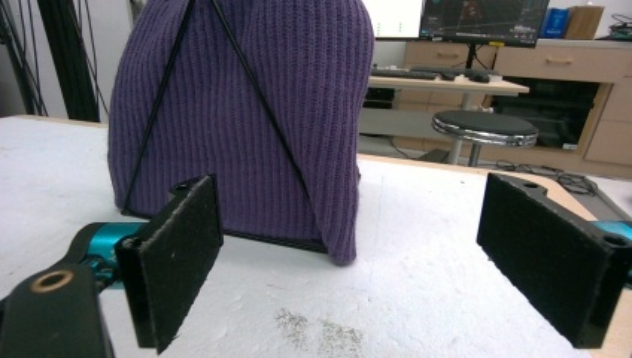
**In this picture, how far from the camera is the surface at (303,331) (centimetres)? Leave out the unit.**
18.1

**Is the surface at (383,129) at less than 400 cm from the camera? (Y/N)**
Y

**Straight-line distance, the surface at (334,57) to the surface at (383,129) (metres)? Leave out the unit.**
1.771

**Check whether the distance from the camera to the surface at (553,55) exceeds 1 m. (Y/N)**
Y

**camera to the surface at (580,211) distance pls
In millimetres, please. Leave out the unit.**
369

